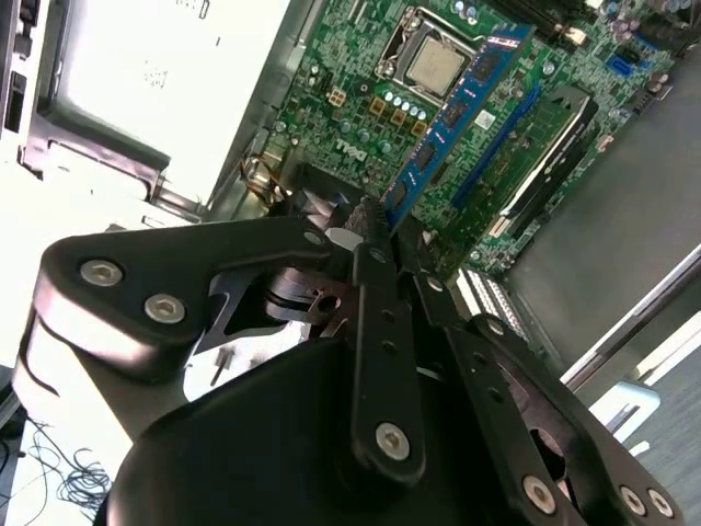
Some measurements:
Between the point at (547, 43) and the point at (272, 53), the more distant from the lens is the point at (547, 43).
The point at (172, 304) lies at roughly 3 inches from the camera.
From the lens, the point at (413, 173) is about 6 inches away.
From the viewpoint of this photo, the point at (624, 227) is 12 inches away.
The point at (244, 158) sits 11 inches from the camera.
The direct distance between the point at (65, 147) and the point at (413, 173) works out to 6 inches.
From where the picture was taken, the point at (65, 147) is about 7 inches away.
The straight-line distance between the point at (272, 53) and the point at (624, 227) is 10 inches.
